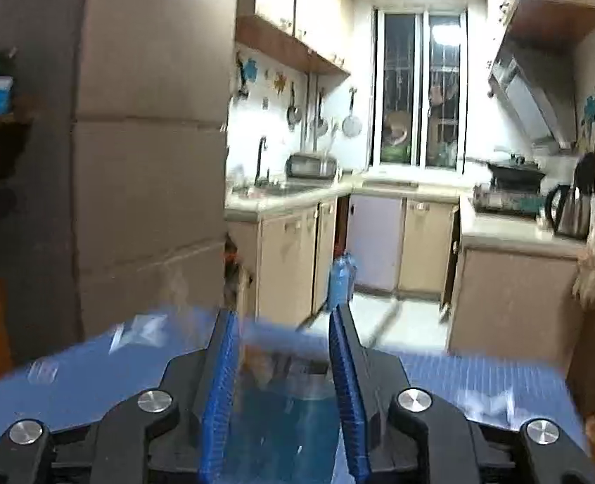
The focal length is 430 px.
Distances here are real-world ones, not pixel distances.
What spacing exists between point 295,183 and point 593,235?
208.3 centimetres

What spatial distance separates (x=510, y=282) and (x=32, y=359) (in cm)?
158.1

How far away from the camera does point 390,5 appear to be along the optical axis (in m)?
3.151

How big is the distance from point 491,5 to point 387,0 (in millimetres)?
1056

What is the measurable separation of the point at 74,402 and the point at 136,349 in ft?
0.590

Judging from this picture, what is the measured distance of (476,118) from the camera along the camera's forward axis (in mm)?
3107

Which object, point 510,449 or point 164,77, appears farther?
point 164,77

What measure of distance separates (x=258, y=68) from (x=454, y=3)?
1737 millimetres

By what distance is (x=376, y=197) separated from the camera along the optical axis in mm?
3006

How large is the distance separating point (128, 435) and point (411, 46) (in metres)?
3.668

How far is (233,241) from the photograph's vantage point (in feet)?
5.954

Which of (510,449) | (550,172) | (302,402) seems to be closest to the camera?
(510,449)

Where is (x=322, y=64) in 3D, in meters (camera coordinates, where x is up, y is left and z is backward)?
(1.253, -0.184, -2.892)

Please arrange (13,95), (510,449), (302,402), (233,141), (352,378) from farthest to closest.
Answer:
(233,141), (13,95), (302,402), (352,378), (510,449)

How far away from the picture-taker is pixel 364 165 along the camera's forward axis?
3448 mm

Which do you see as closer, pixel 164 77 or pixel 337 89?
pixel 164 77

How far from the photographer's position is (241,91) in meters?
2.517

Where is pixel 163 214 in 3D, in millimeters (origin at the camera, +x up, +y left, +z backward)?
(67, 348, -1092)

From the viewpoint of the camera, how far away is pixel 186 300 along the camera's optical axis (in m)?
1.232

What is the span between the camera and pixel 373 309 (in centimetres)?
288.0

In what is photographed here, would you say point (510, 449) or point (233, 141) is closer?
point (510, 449)

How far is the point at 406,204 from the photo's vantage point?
9.605 feet

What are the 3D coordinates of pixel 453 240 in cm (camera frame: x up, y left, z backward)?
(-0.1, -102.0, -272.0)
